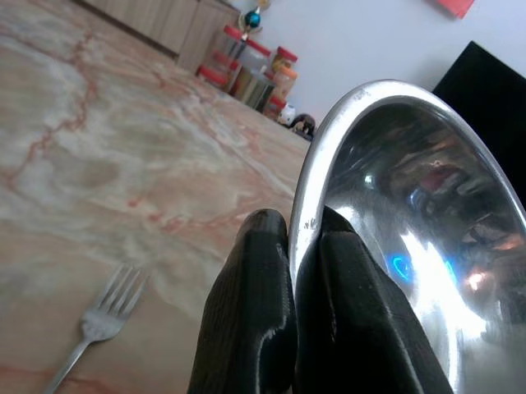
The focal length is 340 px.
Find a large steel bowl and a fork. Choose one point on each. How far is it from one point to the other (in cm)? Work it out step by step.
Large steel bowl: pixel (411, 222), depth: about 17.1 cm
Fork: pixel (99, 325), depth: about 19.0 cm
Difference across the image: about 18.1 cm
Depth difference = 19.0 - 17.1 = 1.9 cm
Distance = sqrt(difference across the image^2 + depth difference^2) = sqrt(18.1^2 + 1.9^2) = 18.2 cm
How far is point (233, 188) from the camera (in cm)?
42.9
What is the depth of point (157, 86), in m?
0.61
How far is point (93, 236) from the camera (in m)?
0.24
